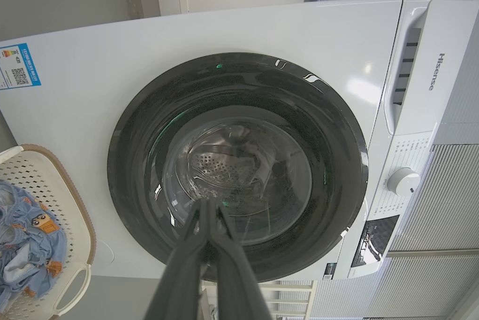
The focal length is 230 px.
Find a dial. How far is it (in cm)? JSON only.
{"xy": [403, 181], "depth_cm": 41.0}
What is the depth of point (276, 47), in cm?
32.3
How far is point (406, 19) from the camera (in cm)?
29.9
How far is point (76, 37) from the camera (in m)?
0.340
